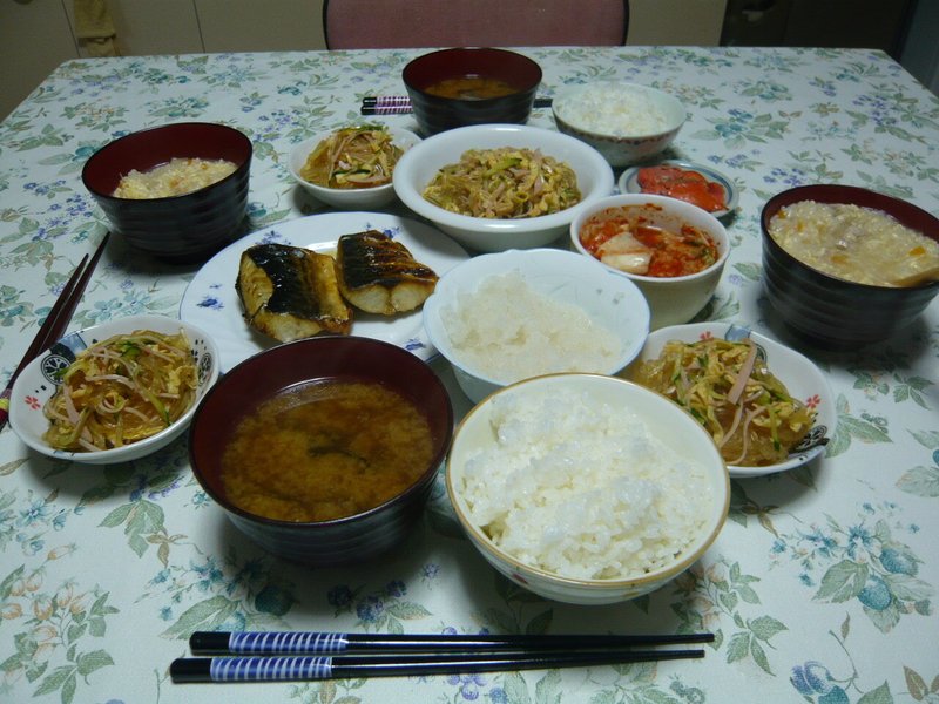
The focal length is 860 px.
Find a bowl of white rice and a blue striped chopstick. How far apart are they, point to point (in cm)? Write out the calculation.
Bowl of white rice: at (587, 486), depth ≈ 36.9 cm
Blue striped chopstick: at (404, 664), depth ≈ 35.5 cm
Difference across the image ≈ 10.5 cm
Depth difference = 36.9 − 35.5 = 1.4 cm
Total distance = √(difference across the image² + depth difference²) = √(10.5² + 1.4²) = 10.6 cm
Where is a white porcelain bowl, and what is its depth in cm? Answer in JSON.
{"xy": [599, 405], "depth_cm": 39.3}
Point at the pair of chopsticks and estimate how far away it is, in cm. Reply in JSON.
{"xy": [413, 655], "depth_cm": 35.7}
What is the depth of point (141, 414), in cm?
42.9
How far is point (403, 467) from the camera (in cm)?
38.9
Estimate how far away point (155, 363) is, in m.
0.45
